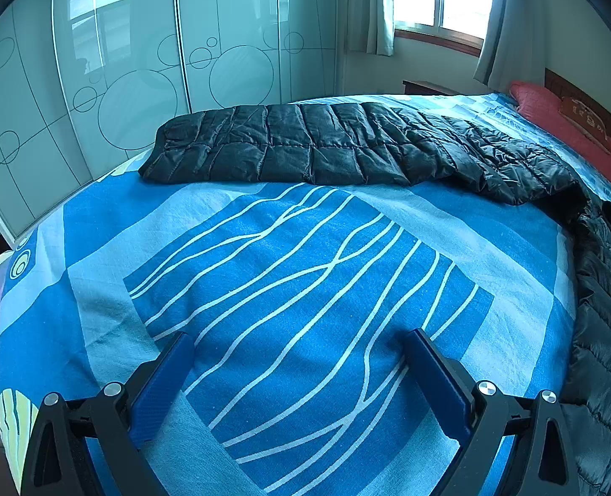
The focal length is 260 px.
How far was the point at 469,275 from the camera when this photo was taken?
0.119 metres

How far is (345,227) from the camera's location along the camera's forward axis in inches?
5.61

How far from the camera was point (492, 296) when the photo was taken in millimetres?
108

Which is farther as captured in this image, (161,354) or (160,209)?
(160,209)

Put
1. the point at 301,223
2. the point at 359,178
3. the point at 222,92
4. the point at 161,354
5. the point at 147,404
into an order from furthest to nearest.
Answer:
1. the point at 222,92
2. the point at 359,178
3. the point at 301,223
4. the point at 161,354
5. the point at 147,404

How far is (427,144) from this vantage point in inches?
7.54

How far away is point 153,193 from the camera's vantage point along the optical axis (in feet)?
0.539

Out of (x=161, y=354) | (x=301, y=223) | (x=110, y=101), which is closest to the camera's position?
(x=161, y=354)

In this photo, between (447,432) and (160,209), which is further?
(160,209)

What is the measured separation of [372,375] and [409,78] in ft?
6.809

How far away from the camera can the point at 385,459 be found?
64mm

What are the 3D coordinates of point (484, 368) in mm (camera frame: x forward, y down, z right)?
(82, 50, 77)

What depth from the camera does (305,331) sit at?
99mm

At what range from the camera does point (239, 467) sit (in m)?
0.061

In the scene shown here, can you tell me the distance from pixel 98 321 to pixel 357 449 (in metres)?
0.129

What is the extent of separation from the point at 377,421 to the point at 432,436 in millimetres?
24

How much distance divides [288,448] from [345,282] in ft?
0.246

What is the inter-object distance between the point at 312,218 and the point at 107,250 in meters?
0.129

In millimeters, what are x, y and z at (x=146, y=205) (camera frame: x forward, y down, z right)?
(155, -32, -111)

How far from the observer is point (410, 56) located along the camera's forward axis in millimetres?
1387

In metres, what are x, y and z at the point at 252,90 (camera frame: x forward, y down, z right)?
(1.520, -1.092, -0.354)

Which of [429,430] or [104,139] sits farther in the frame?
[104,139]

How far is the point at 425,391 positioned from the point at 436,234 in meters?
0.093
